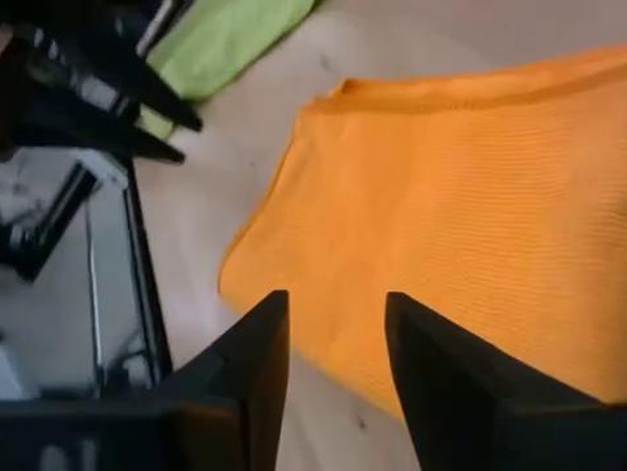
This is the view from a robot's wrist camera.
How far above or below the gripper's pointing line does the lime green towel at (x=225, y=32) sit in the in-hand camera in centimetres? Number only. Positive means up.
9.8
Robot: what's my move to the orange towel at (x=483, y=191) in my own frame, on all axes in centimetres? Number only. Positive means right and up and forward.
[6.5, 1.0, 8.0]
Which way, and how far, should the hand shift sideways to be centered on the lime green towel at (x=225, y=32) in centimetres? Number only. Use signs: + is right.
-9.1
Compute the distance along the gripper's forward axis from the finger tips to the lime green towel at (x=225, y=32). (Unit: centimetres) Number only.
36.8
